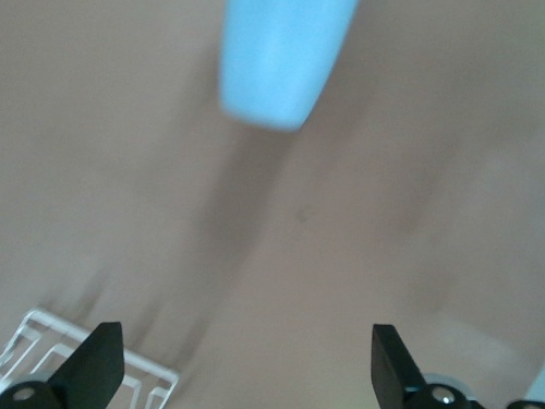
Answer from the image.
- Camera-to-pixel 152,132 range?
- 0.590 metres
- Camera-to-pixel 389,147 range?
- 0.643 metres
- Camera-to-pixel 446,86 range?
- 0.643 metres
